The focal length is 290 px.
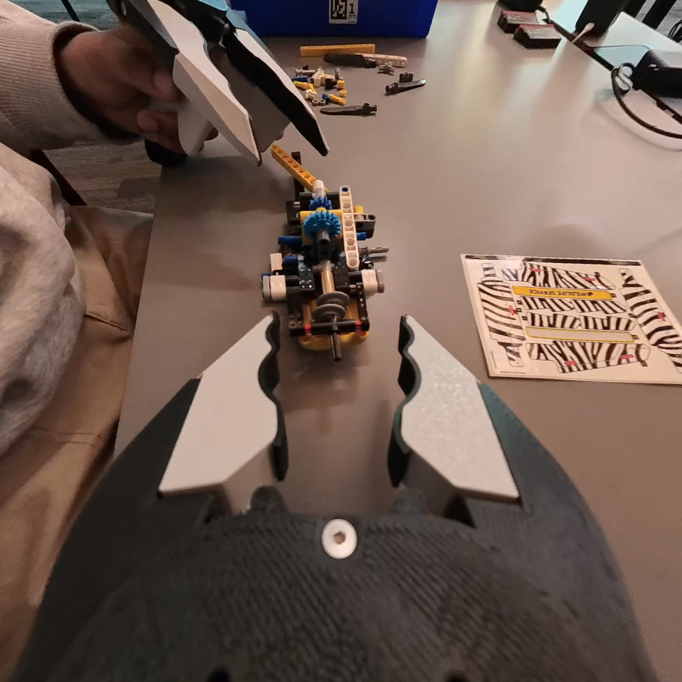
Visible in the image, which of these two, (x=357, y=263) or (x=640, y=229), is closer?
(x=357, y=263)

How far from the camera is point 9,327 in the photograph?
0.14 meters

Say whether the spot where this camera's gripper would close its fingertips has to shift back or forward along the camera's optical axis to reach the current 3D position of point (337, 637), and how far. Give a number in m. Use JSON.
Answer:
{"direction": "back", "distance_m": 0.113}

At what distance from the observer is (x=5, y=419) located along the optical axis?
152 mm

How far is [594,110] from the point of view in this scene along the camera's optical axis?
1.140 ft

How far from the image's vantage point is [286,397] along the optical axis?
6.71 inches

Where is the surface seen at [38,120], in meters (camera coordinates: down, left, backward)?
(-0.177, 0.243, -0.230)

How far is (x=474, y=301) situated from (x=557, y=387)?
0.08m

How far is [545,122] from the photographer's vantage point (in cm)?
33.0

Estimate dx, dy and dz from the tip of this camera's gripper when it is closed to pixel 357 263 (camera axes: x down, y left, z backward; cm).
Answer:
(-3.0, -0.9, -1.1)

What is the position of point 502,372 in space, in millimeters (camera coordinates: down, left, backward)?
(20, -102, -182)

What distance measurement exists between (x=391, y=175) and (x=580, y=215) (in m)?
0.17

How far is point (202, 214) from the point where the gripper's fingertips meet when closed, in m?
0.17

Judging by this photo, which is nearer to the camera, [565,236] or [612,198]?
[565,236]

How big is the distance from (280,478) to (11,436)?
0.18 metres

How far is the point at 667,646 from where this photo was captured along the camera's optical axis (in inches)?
4.88

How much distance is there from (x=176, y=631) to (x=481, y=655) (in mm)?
42

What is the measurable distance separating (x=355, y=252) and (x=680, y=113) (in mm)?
502

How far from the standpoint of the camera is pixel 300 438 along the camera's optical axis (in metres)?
0.16

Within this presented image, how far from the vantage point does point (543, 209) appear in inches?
10.17

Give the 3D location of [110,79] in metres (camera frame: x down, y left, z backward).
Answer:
(-0.189, 0.167, -0.207)

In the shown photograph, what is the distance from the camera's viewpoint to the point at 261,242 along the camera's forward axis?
228 millimetres

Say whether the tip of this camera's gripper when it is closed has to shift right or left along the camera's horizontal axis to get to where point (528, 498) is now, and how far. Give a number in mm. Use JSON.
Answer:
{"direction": "right", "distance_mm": 39}

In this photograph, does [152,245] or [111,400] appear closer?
[111,400]

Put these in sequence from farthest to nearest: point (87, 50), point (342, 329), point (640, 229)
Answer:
point (640, 229)
point (87, 50)
point (342, 329)

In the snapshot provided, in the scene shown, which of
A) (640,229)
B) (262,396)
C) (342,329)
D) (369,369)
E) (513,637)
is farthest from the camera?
(640,229)

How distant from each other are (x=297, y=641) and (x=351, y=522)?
0.02 meters
